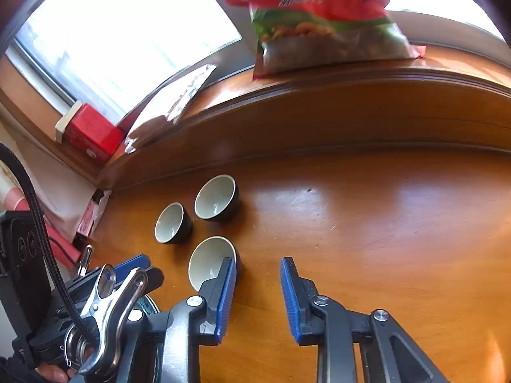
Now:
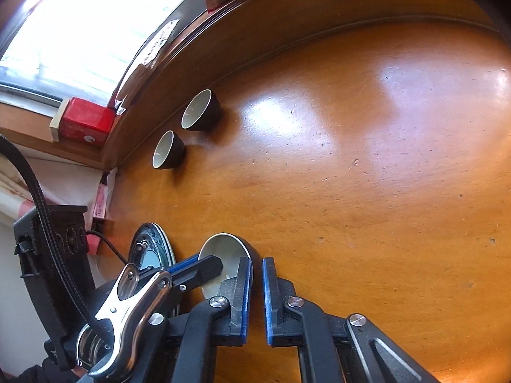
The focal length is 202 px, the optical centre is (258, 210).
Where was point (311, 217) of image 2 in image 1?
[312, 354]
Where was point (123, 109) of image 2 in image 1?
[132, 148]
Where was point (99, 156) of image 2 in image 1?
[97, 174]
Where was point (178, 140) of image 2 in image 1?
[187, 218]
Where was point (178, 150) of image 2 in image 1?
[185, 231]
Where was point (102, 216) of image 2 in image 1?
[86, 234]
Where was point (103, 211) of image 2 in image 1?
[88, 229]
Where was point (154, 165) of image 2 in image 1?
[158, 238]
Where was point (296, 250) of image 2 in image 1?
[293, 375]
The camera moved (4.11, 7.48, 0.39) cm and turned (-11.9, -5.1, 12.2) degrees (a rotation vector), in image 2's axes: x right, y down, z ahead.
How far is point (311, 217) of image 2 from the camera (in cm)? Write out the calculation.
Match in image 1: (312, 354)
Lens distortion: too large to triangulate
Depth by eye ≈ 14.7 cm
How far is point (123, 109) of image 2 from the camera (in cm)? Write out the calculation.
Match in image 1: (132, 148)
Lens distortion: too large to triangulate
Depth by eye ≈ 30.1 cm
